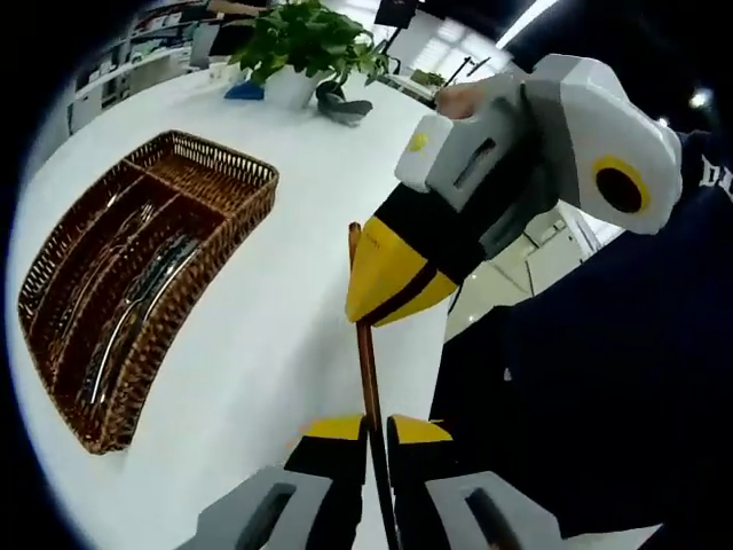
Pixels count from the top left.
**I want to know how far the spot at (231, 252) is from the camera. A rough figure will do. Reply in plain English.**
About 0.22 m.

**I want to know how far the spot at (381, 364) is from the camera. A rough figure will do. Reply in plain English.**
About 0.25 m.

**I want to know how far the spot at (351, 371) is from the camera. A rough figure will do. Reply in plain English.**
About 0.23 m.

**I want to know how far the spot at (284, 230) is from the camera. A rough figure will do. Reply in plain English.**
About 0.27 m.

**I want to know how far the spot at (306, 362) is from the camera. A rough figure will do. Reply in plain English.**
About 0.22 m.

